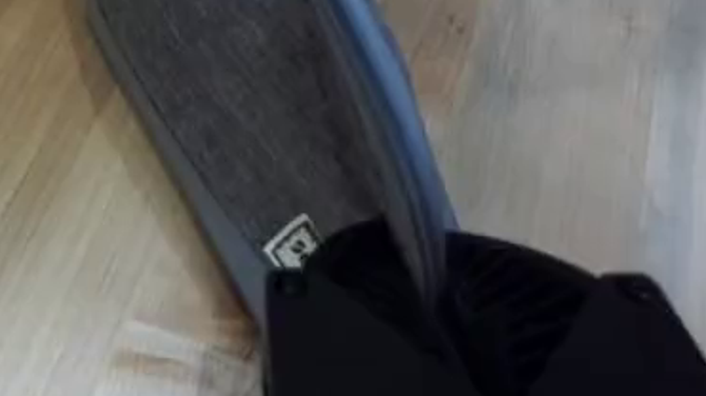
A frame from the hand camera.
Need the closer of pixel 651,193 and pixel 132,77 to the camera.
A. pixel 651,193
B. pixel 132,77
B
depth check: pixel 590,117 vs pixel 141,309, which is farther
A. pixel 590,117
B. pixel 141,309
A
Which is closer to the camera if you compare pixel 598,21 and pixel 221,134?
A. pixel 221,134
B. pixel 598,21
A
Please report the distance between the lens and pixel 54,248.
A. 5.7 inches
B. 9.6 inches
B
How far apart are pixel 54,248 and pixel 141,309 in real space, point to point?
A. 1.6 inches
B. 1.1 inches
A
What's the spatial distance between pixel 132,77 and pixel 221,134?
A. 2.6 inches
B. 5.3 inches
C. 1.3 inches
A
